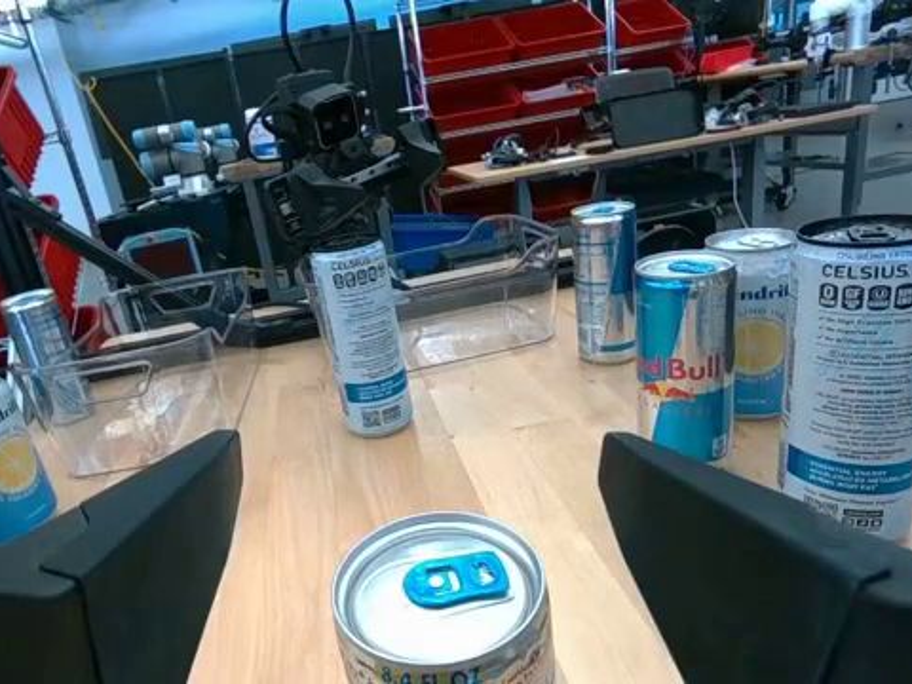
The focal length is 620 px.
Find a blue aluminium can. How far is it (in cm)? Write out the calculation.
Pixel: (605, 219)
Edges: (604, 202), (604, 363)
Size in pixels = 363 - 202 = 161 px
Real size ≈ 14.2 cm
Distance = focal length * real size / size in pixels = 620 * 14.2 / 161 = 54.7 cm
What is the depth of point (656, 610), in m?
0.091
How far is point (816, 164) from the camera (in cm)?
345.9
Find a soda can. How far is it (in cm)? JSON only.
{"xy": [686, 278], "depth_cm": 32.7}
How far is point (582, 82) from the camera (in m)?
3.710
